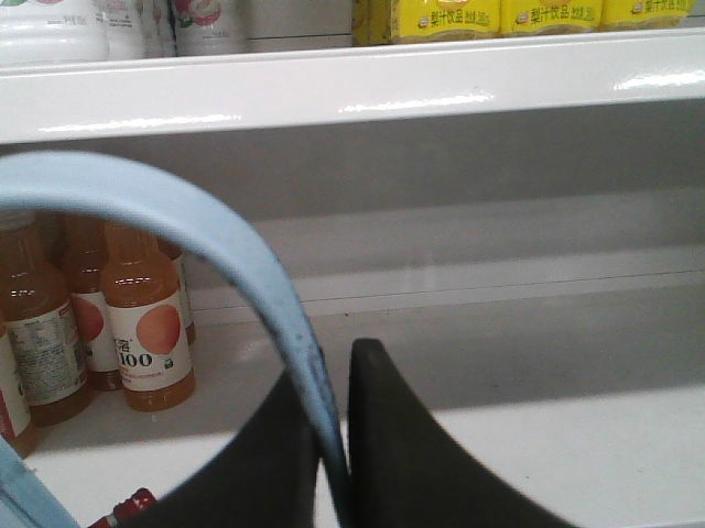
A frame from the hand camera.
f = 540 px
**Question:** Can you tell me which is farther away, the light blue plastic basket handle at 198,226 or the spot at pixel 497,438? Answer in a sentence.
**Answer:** Comparing the spot at pixel 497,438 and the light blue plastic basket handle at 198,226, the more distant object is the spot at pixel 497,438.

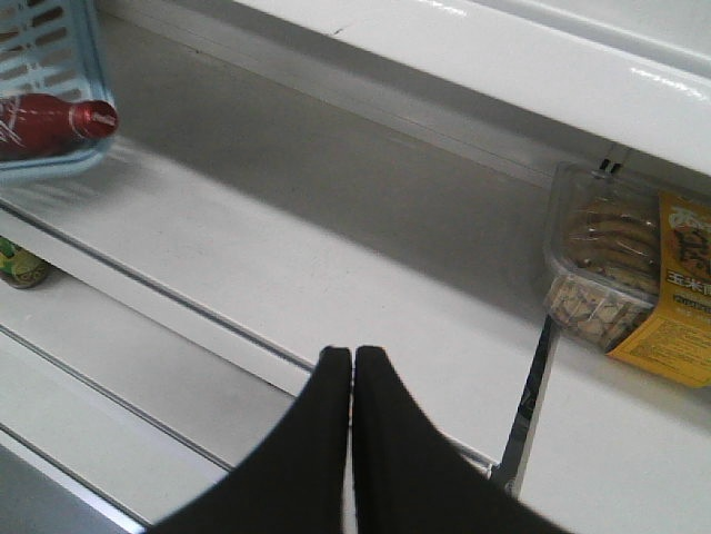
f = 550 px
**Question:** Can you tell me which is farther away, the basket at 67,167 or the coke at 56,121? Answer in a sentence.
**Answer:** Comparing the coke at 56,121 and the basket at 67,167, the more distant object is the basket.

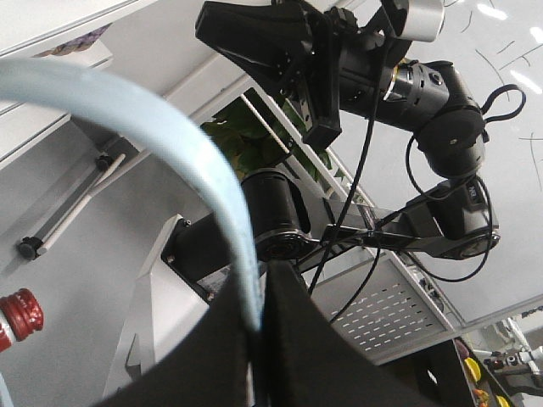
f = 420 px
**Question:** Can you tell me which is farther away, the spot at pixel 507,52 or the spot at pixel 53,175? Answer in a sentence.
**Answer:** Comparing the spot at pixel 53,175 and the spot at pixel 507,52, the more distant object is the spot at pixel 53,175.

